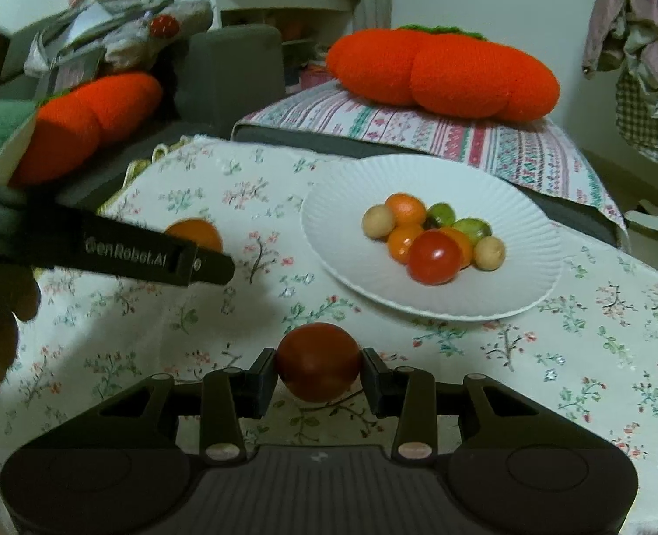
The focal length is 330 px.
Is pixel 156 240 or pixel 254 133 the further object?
pixel 254 133

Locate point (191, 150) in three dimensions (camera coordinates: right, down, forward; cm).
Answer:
(-18.3, -15.8, 39.0)

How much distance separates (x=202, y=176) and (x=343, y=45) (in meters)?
0.288

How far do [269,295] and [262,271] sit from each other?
2.8cm

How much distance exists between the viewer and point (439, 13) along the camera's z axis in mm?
1280

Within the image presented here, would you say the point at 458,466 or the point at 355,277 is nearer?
the point at 458,466

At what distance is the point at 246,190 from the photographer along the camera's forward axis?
35.0 centimetres

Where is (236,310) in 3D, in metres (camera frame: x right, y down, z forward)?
(-0.066, 0.031, 0.227)

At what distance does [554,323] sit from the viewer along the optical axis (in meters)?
0.212

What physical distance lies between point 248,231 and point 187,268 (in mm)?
181

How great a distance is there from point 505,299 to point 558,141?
0.346m

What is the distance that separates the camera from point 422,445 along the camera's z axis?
0.057 meters

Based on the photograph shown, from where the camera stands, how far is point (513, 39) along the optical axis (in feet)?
3.804

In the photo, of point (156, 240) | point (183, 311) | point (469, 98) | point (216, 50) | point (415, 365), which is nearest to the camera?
point (156, 240)

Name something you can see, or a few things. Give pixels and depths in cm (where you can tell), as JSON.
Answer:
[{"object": "plate", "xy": [334, 211], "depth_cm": 26.8}, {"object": "red tomato", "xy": [317, 362], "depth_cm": 12.3}, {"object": "orange", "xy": [194, 234]}]

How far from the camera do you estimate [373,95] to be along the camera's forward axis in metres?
0.389

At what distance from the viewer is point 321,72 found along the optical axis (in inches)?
58.13

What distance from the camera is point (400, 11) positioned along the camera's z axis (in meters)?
1.379
